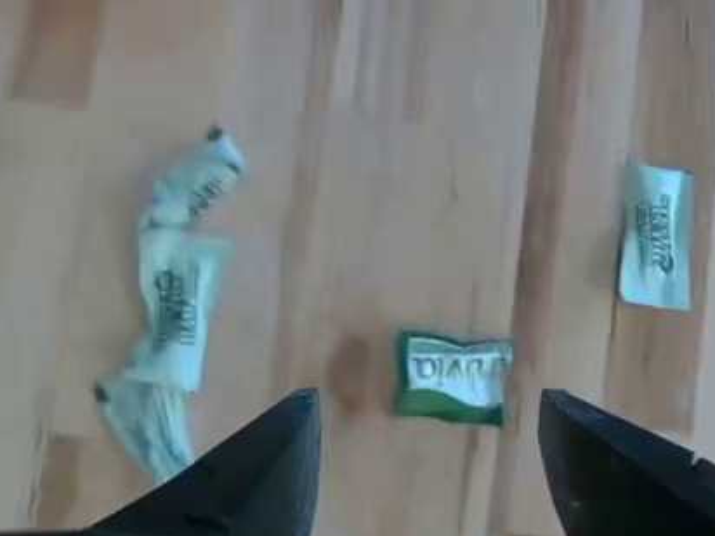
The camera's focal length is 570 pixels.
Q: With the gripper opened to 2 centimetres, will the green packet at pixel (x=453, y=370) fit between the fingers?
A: No.
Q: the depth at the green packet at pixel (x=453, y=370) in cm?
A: 22.7 centimetres.
